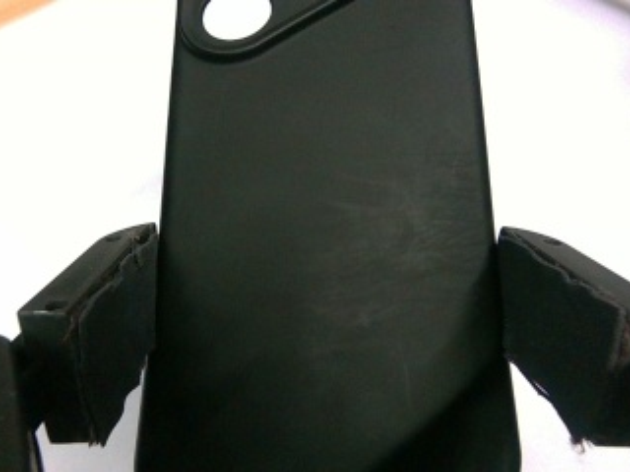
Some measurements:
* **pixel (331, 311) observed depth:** 4 inches
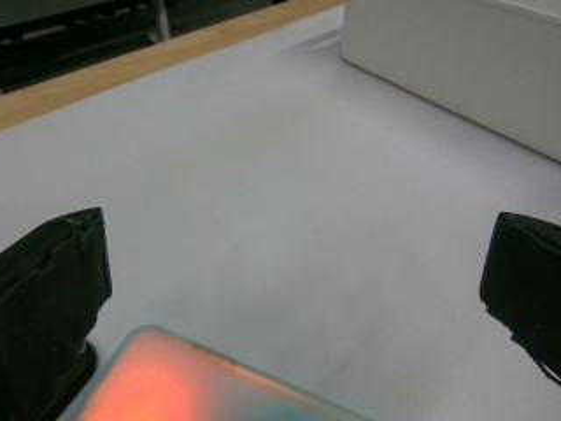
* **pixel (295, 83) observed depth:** 15 inches
